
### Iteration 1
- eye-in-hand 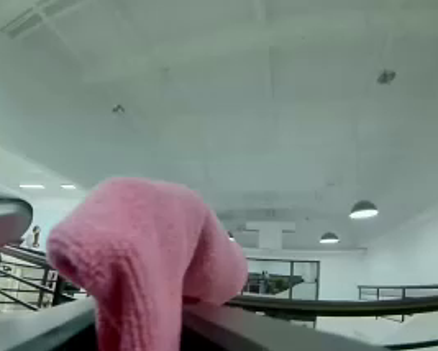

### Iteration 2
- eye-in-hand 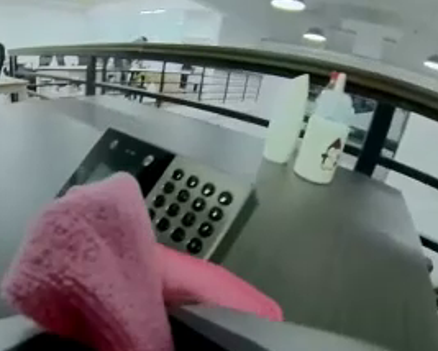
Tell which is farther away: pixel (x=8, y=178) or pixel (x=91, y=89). My answer is pixel (x=91, y=89).
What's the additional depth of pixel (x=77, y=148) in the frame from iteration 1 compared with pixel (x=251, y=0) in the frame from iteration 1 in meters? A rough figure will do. Around 1.1 metres, I think.
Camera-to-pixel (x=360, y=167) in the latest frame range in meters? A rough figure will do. That's 0.8 metres.
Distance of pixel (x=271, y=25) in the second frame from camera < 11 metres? Yep.
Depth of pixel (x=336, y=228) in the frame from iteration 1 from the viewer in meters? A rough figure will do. Roughly 6.7 metres.
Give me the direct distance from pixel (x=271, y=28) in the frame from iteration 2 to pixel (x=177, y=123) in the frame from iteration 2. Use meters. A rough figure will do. My estimate is 6.9 metres.
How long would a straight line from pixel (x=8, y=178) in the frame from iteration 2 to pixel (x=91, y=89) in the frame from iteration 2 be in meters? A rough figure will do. Best guess: 1.2 metres.
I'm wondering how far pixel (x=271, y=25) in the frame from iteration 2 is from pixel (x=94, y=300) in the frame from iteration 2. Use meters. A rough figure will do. About 7.6 metres apart.
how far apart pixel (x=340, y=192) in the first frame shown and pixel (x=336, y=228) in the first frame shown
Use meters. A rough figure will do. I get 1.5 metres.
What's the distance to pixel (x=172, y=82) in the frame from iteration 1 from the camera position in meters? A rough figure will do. Depth: 3.3 metres.
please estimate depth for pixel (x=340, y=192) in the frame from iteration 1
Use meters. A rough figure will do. Looks like 5.8 metres.
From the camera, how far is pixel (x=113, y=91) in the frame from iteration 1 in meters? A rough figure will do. About 3.3 metres.
